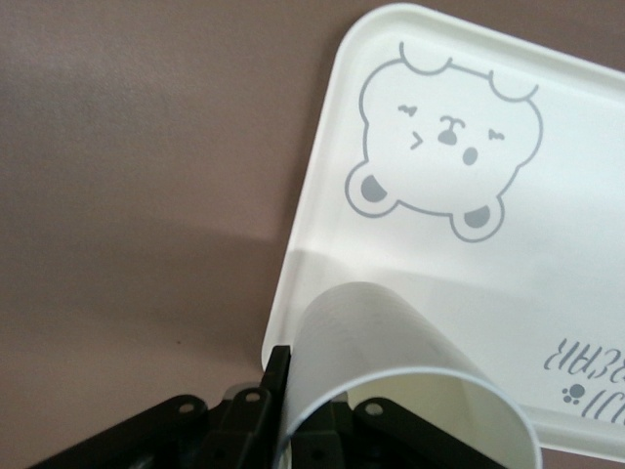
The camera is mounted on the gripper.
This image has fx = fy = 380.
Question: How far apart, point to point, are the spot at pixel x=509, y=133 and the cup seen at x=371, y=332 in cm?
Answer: Looks like 13.9 cm.

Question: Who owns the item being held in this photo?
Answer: The photo cannot show this.

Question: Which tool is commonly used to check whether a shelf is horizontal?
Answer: A spirit level.

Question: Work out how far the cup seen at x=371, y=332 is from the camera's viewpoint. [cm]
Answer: Maybe 14.6 cm.

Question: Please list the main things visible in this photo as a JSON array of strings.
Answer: ["white cup", "white tray with a bear drawing", "black gripper fingers", "brown surface"]

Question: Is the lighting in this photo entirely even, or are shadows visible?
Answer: Shadows are visible.

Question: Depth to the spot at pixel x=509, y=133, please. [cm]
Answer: The spot at pixel x=509, y=133 sits about 20.5 cm away.

